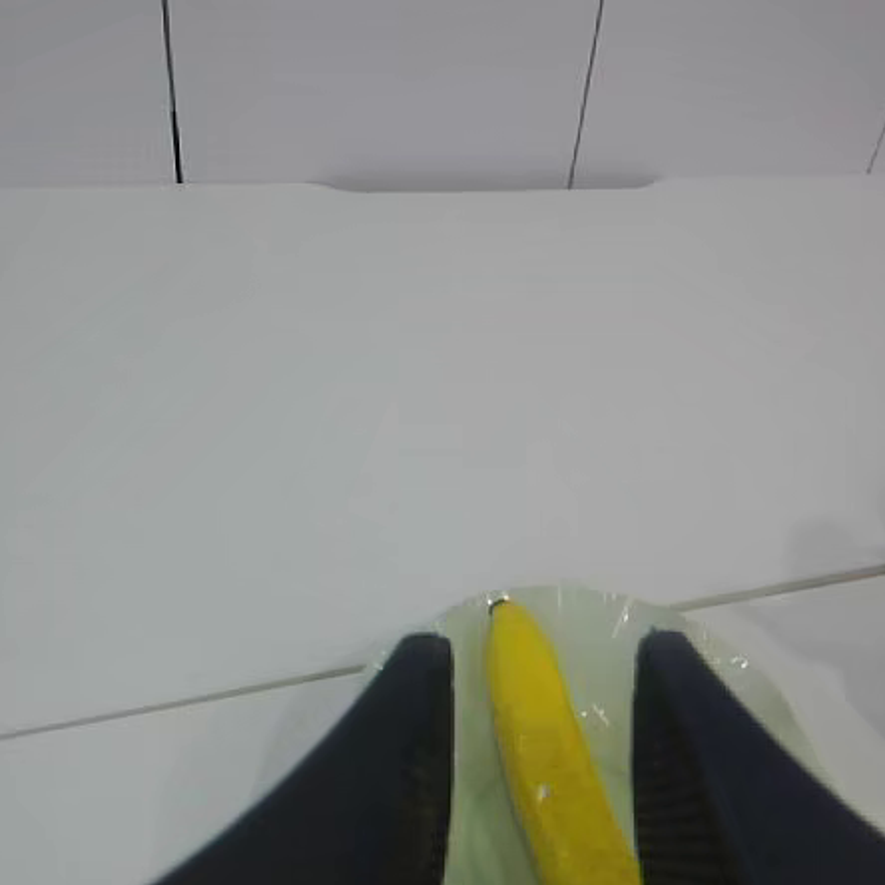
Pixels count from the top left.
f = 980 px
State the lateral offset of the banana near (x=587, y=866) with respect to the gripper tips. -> Maybe 2.0 cm to the right.
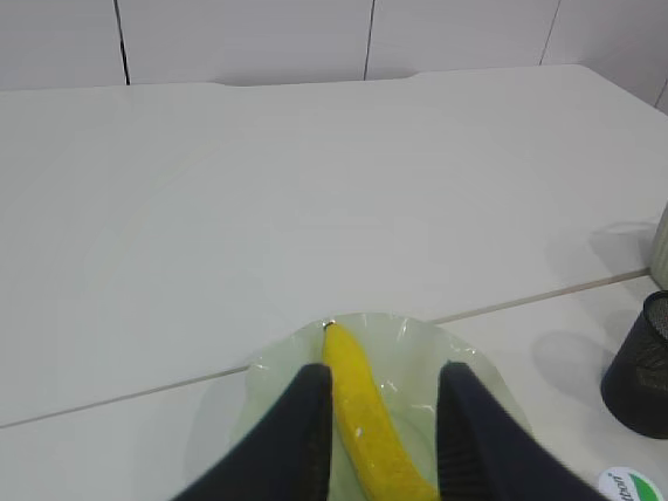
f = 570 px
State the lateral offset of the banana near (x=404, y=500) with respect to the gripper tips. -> Maybe 1.5 cm to the right.
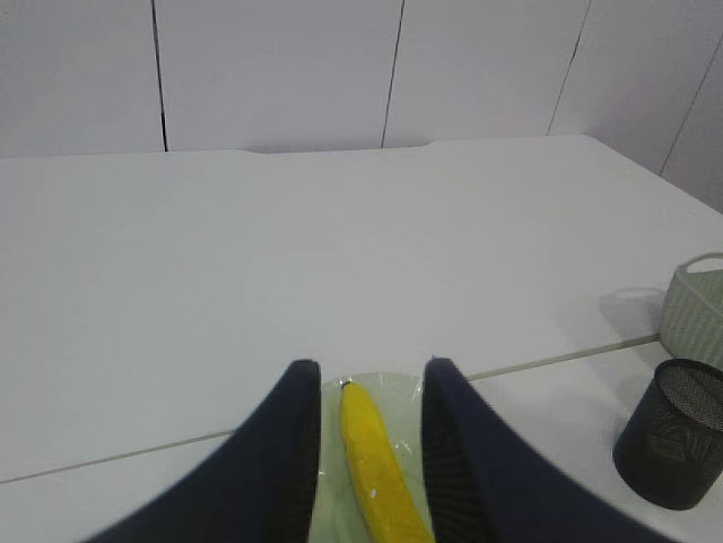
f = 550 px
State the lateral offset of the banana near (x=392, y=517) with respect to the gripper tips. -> Maybe 1.8 cm to the right.
